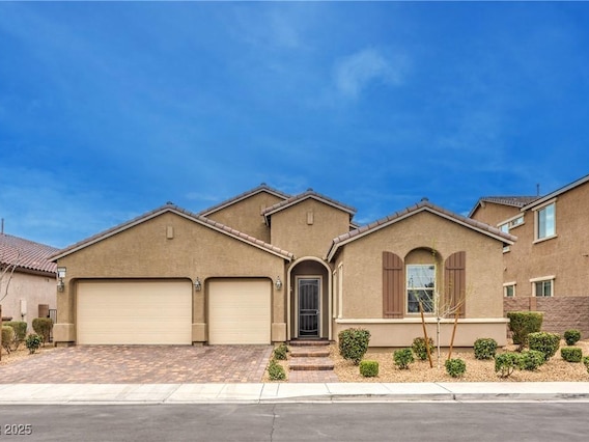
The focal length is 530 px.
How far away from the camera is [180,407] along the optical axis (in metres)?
9.98

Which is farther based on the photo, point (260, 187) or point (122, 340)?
point (260, 187)

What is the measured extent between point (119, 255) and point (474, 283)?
39.6 feet

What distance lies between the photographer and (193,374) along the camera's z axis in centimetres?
1328

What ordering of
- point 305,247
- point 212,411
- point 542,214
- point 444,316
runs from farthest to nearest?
1. point 542,214
2. point 305,247
3. point 444,316
4. point 212,411

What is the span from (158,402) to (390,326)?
7.96m

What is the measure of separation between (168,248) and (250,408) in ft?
32.8

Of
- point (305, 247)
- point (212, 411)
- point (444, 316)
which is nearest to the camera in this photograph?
point (212, 411)

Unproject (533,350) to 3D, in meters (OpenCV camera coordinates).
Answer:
(6.51, 3.52, 14.17)

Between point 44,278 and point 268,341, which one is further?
point 44,278

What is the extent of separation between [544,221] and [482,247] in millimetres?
10334

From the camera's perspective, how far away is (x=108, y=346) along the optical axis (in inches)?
730

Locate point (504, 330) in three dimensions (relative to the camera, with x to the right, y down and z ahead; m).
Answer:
(6.49, 3.38, 16.09)

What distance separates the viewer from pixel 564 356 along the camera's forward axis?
14.4m

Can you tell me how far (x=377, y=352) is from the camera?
1609 centimetres

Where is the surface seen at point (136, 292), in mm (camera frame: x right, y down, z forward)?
(-5677, 2553, 18976)

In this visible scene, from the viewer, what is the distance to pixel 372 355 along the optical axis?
15823mm

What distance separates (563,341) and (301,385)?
1176 centimetres

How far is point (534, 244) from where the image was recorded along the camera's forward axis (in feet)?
83.5

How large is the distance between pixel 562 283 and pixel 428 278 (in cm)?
1019

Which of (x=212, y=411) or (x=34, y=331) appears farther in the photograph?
(x=34, y=331)

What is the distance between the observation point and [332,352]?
16698 mm

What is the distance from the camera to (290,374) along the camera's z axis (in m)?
13.4
